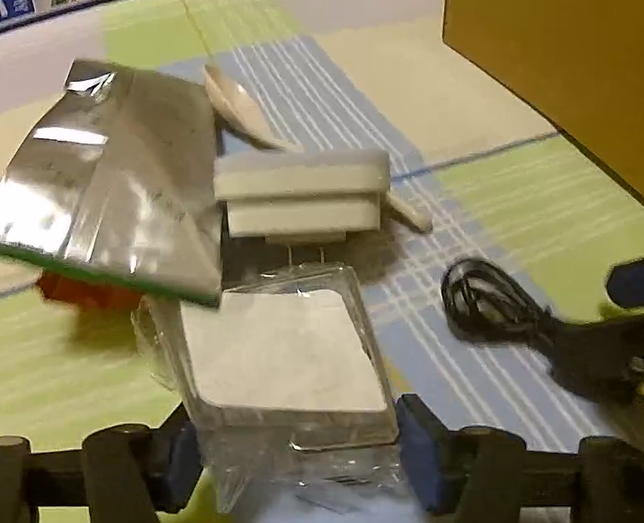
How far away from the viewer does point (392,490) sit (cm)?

Maybe 16.2 cm.

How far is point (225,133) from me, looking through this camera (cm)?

Roughly 29.1 cm.

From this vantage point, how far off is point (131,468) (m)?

Point (131,468) sits about 0.085 m away.

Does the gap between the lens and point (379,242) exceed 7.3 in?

yes

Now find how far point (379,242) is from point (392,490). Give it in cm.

The distance is about 11.1 cm.

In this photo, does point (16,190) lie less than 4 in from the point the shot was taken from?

no

